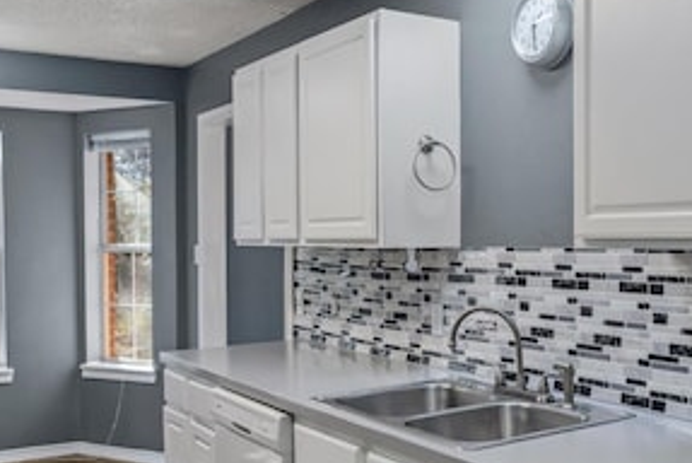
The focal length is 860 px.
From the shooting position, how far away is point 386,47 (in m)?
2.85

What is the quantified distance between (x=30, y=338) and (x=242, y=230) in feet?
8.35

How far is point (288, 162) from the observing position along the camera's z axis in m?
3.47

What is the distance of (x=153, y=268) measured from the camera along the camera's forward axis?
5637 mm

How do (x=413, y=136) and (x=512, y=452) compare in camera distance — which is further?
(x=413, y=136)

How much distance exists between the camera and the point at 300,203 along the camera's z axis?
338 centimetres

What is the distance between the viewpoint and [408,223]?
2.89 meters

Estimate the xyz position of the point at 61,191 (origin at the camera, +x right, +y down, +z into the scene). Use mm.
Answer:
(-1827, -256, 5959)

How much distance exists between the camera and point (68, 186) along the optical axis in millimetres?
5982

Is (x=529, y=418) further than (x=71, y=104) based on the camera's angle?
No

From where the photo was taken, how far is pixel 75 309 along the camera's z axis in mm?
6018

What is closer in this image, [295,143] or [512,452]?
[512,452]

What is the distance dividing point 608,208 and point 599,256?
477mm

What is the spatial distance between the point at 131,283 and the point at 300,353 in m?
2.48

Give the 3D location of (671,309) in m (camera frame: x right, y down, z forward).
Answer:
(0.84, 0.20, 2.13)

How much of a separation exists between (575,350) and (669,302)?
0.39 m

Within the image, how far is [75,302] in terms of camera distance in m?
6.02

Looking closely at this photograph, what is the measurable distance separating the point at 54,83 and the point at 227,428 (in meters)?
2.95

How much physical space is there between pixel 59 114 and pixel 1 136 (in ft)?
1.21

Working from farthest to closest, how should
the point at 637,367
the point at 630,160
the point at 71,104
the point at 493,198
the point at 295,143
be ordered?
the point at 71,104 > the point at 295,143 > the point at 493,198 > the point at 637,367 > the point at 630,160

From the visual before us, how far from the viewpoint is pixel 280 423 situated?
264 centimetres

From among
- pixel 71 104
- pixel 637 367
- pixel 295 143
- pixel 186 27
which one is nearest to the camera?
pixel 637 367

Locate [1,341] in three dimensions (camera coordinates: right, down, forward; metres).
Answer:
(-2.18, 0.71, 5.89)
